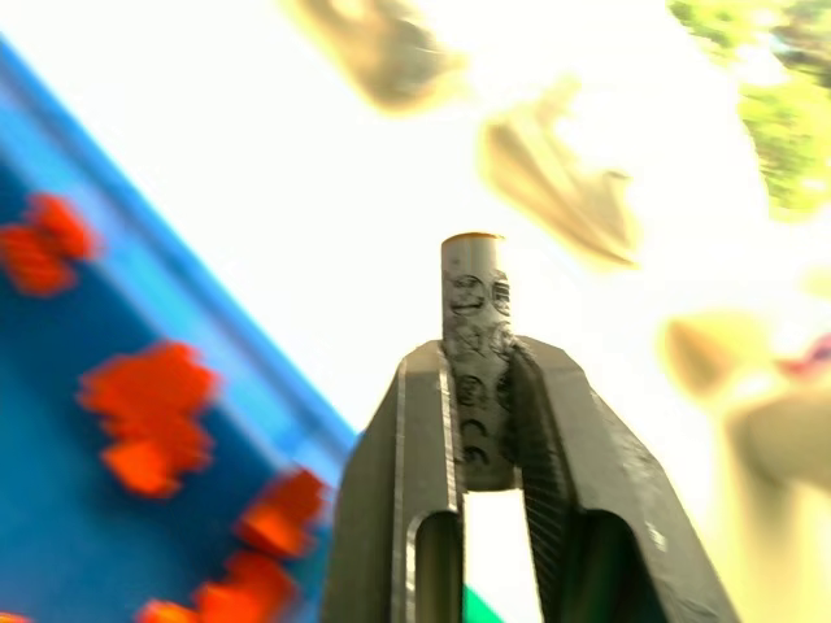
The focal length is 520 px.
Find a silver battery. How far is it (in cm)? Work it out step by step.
Pixel: (477, 336)
Edge pixels: (476, 232), (481, 489)
Size in the image = sqrt((481 - 476)^2 + (489 - 232)^2) = 257 px
Physical size ≈ 4.7 cm
Distance from the camera = focal length * physical size / size in the image = 520 * 4.7 / 257 = 9.5 cm
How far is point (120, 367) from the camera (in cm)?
20.5
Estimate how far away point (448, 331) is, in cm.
9.5
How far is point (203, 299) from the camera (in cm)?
22.1
